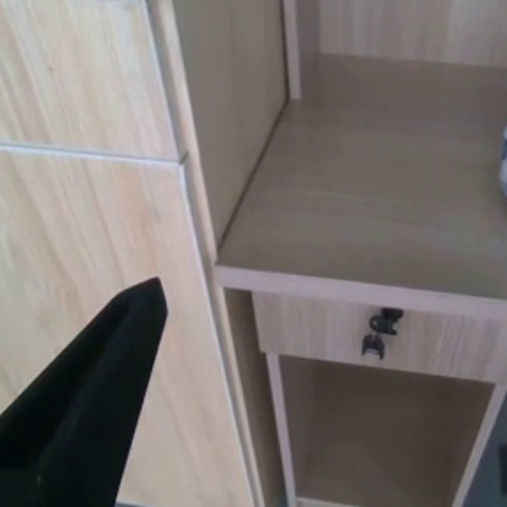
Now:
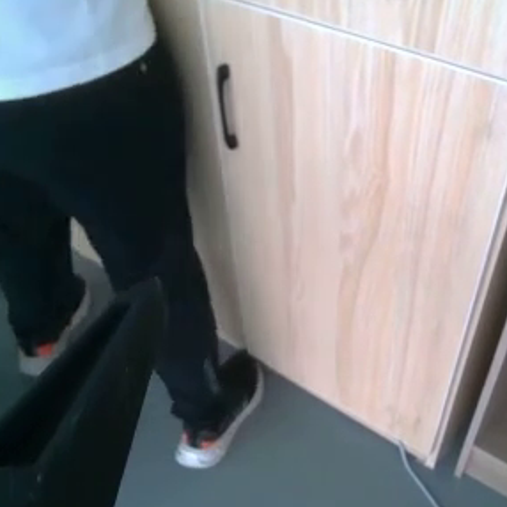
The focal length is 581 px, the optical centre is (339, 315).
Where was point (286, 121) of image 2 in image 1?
out of view
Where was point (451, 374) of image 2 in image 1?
[239, 450]
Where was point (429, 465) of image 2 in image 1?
out of view
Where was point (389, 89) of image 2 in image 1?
[21, 191]
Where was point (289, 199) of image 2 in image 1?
out of view
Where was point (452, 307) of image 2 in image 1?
[208, 390]
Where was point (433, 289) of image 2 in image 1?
[180, 379]
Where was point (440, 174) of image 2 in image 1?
[127, 267]
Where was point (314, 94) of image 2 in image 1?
out of view
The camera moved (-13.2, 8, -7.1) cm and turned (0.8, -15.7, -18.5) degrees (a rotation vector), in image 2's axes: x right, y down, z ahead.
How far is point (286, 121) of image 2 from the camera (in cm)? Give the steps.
Match in image 1: out of view, so can't triangulate
Estimated depth ≈ 69.2 cm
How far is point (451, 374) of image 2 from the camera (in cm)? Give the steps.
Match in image 1: (239, 450)
Lens distortion: small
Corrected for the turn = (239, 450) rotated by (-0.8, 15.7, 18.5) degrees = (358, 443)
Shift in x = 358 - 451 = -93 px
Pixels from centre = 358 - 339 = 19 px
Depth = (focal length * move right - pixels from centre * move ahead) / shift = (581 * (-13.2) - 19 * (-7.1)) / (-93) = (-7669.2 - (-134.9)) / (-93) = -7534.3 / (-93) = 81.0 cm
